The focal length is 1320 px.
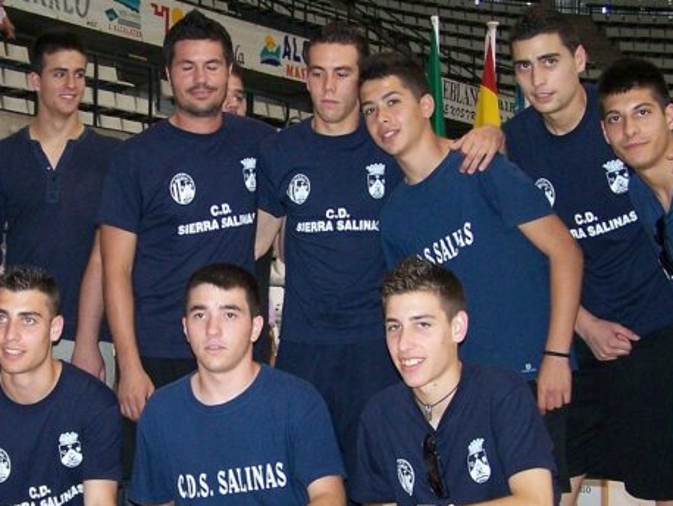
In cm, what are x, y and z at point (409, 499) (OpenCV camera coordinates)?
(18, 60, 323)

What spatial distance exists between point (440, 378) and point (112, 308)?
1.25 m

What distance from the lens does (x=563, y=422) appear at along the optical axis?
382cm

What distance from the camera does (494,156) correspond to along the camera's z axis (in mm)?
3716

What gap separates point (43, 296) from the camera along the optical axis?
3.49 m

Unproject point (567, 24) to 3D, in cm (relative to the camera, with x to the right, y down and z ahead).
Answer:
(64, -64, 378)

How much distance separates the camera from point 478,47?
2629 cm

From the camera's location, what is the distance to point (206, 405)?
11.1 feet

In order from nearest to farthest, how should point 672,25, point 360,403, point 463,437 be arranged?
point 463,437 < point 360,403 < point 672,25

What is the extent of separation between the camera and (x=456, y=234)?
373 centimetres

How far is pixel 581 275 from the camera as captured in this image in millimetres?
3756

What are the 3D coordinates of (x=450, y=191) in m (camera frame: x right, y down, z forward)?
(0.31, -0.17, 3.73)

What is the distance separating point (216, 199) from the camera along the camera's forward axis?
4.10 m

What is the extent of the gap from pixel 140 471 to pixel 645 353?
1553 mm

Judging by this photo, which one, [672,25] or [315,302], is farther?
[672,25]

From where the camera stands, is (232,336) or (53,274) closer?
(232,336)

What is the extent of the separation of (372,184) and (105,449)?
3.69 ft

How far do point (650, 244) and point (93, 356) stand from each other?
1.86 m

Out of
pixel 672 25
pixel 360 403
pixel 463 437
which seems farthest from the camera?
pixel 672 25

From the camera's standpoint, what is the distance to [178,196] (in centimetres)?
407

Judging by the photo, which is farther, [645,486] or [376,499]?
[645,486]

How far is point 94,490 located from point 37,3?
1259 cm

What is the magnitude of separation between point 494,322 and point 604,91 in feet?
2.27
